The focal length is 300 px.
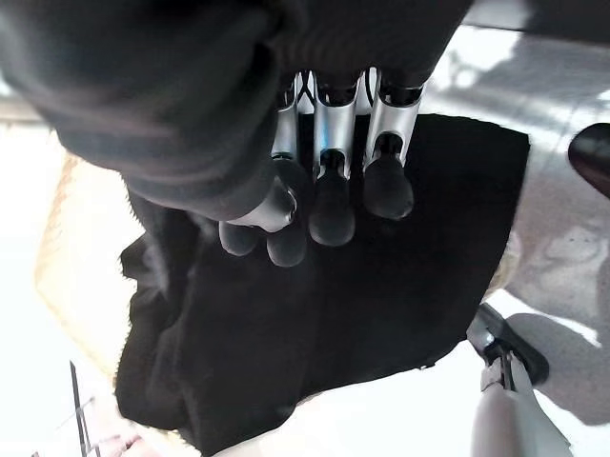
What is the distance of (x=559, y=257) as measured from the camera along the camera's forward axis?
448 millimetres

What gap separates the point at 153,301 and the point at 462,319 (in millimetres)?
192

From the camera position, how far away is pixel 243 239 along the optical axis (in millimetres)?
127

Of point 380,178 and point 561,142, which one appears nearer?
point 380,178

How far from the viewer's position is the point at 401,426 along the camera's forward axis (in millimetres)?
587

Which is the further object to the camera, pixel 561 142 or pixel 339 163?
pixel 561 142

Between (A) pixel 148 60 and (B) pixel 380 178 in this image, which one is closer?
(A) pixel 148 60

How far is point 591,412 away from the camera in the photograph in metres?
0.45

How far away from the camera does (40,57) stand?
0.04m

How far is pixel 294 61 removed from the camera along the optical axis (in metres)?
0.07

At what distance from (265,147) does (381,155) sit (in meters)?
0.06

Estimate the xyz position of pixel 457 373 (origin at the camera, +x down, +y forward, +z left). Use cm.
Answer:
(23.4, 53.9, -29.9)

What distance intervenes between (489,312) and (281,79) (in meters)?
0.56

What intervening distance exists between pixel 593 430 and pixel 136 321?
0.66 metres

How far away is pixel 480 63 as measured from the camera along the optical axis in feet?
1.58

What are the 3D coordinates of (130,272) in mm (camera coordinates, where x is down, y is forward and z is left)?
(21, 211, 112)

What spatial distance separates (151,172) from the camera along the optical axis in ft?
0.21

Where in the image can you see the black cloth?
(381, 306)
